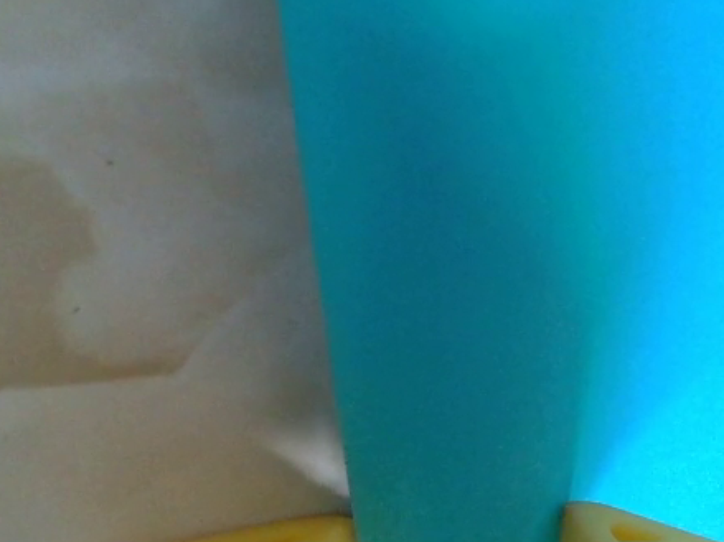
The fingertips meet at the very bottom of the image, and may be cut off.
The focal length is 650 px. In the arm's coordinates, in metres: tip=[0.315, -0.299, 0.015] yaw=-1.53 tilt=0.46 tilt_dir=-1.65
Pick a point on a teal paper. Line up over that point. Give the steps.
Teal paper: at (594, 116)
Going straight down, the gripper lands at: (448, 532)
Error right in the image ≈ 0.017 m
Error up in the image ≈ 0.058 m
Image right, in the arm's axes = (cos(yaw), sin(yaw)) = (cos(-1.53), sin(-1.53)) = (0.041, -0.999)
Image up, in the arm's axes = (-sin(yaw), cos(yaw)) = (0.999, 0.041)
Move = error right × image right + error up × image up = 0.017 × (0.041, -0.999) + 0.058 × (0.999, 0.041) = (0.059, -0.015) m
New position = tip + move = (0.315, -0.299) + (0.059, -0.015) = (0.374, -0.314) m
Length of the move = √(0.059² + (-0.015)²) = 0.061 m
Lined up to begin with (within 0.02 m)? 0.061 ≥ 0.02, so no
